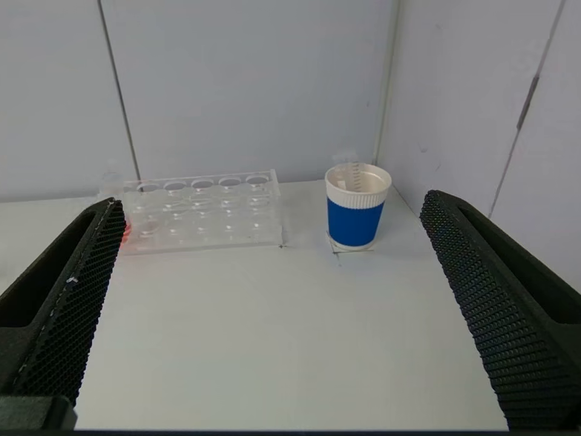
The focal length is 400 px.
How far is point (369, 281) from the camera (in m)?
0.45
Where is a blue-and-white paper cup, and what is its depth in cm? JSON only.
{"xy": [356, 204], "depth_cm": 44.8}
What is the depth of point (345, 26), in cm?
54.8
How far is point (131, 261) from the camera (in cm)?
50.7
